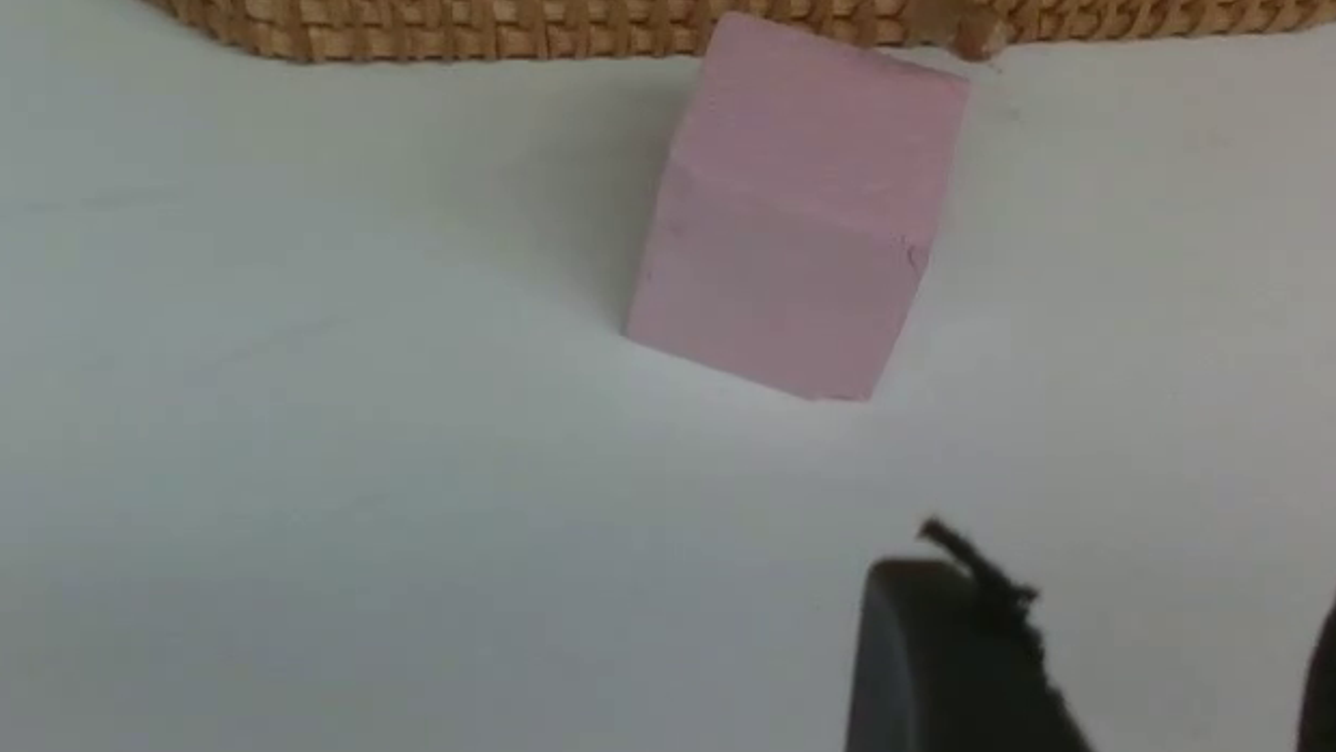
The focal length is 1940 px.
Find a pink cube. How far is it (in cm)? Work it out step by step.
Location: (815, 134)
Edges: (748, 378), (846, 45)
Size in pixels = √((846 − 748)² + (378 − 45)²) = 347 px
Real size ≈ 4.7 cm
Distance from the camera = focal length × real size / size in pixels = 1940 × 4.7 / 347 = 26.3 cm
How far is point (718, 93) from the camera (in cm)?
25.4
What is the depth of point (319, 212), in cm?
28.2
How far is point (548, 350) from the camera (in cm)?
26.7
